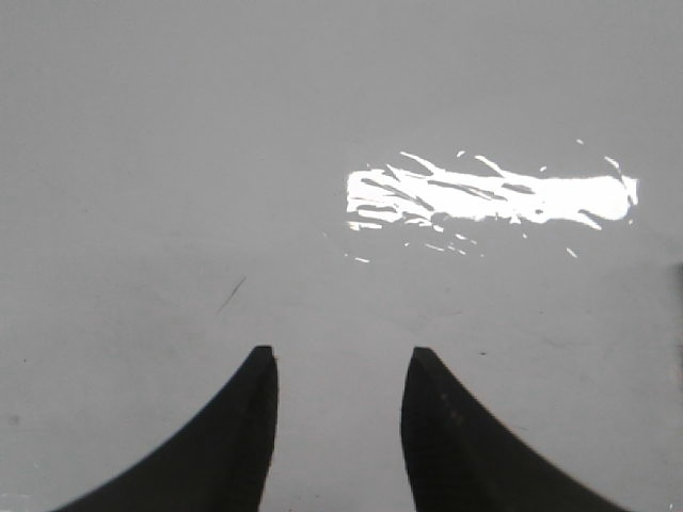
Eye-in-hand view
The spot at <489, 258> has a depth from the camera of 21.5 cm.
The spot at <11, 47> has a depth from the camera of 24.5 cm.
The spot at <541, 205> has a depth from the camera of 22.5 cm.
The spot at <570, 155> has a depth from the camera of 23.3 cm.
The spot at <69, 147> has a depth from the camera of 22.9 cm.
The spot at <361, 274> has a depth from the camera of 21.3 cm.
